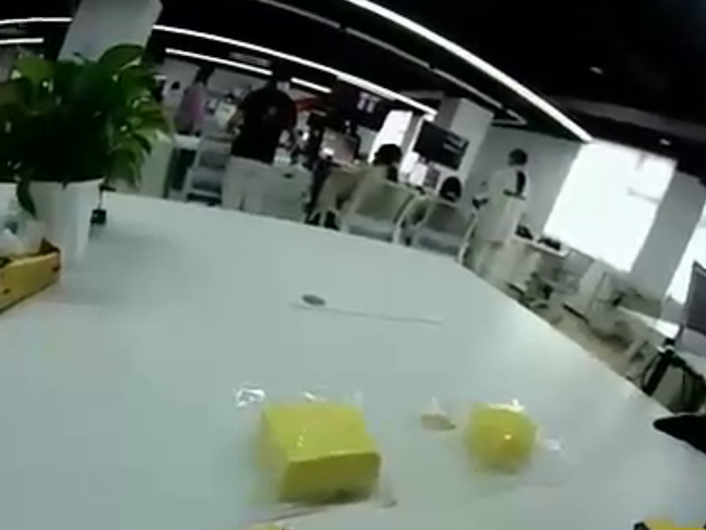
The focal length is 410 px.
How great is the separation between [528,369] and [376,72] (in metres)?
6.585

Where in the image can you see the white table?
(73, 459)

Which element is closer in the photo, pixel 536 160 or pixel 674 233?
pixel 674 233

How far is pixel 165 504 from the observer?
23.4cm

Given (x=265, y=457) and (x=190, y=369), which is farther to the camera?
(x=190, y=369)

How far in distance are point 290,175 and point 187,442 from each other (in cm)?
309.1

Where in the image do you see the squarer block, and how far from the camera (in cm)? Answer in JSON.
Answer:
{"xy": [319, 452], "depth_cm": 28.0}

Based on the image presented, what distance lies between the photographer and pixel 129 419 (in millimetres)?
301

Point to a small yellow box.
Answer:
(12, 279)

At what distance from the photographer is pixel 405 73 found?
21.086 feet

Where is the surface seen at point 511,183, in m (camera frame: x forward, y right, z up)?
(3.797, 1.523, 0.858)

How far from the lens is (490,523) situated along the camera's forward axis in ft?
0.936

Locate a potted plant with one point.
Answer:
(58, 133)

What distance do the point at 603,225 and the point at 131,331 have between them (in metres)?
5.729

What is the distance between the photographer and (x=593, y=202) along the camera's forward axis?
502.2cm

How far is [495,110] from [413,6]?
310.3cm

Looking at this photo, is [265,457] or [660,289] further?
[660,289]

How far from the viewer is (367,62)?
20.143 ft

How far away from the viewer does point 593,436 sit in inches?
18.68

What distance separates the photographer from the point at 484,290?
3.752 ft

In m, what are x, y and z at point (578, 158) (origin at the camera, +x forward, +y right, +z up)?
(5.336, 3.246, 1.758)

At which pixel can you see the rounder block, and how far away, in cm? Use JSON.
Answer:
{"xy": [499, 436], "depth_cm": 36.8}
